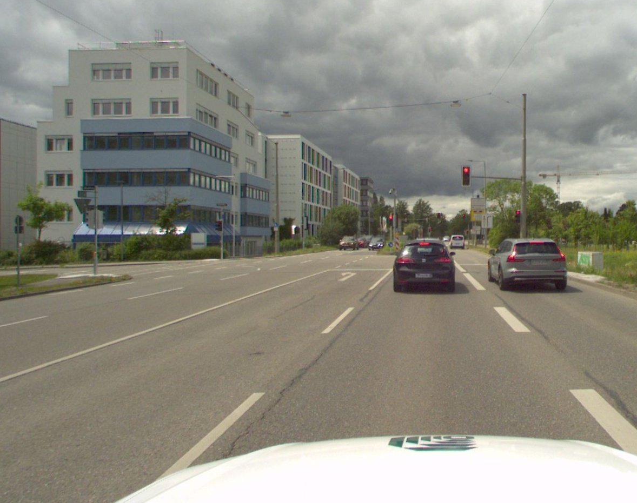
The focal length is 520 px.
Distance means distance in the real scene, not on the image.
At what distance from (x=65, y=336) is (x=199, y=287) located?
872 cm

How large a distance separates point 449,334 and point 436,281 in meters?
5.52

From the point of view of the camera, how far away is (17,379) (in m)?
6.69

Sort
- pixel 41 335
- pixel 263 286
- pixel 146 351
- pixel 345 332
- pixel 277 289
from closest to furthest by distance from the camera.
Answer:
pixel 146 351 < pixel 345 332 < pixel 41 335 < pixel 277 289 < pixel 263 286

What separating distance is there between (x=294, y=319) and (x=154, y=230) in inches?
1920

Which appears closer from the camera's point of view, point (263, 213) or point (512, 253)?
point (512, 253)

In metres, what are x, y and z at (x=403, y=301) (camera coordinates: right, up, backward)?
(2.08, -1.18, -12.28)

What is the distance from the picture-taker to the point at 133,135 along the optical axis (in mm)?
57976

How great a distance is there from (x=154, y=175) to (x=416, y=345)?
53.5m

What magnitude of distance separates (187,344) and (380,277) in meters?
12.2

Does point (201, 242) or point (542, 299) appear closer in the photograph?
point (542, 299)

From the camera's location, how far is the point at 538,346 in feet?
22.4

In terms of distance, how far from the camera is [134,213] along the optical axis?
5852cm

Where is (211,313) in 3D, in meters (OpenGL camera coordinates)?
(-2.06, -1.24, -11.50)

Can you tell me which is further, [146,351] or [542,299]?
[542,299]

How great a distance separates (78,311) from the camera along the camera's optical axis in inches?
516

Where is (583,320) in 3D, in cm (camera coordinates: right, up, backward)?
(473, -124, -864)

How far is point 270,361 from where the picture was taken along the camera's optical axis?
22.5 ft

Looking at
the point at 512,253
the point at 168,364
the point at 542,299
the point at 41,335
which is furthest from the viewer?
the point at 512,253

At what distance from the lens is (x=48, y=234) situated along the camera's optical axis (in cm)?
6103

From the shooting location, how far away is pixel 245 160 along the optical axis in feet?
238

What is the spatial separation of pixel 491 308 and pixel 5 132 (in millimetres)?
79630

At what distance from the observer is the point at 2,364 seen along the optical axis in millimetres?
7538
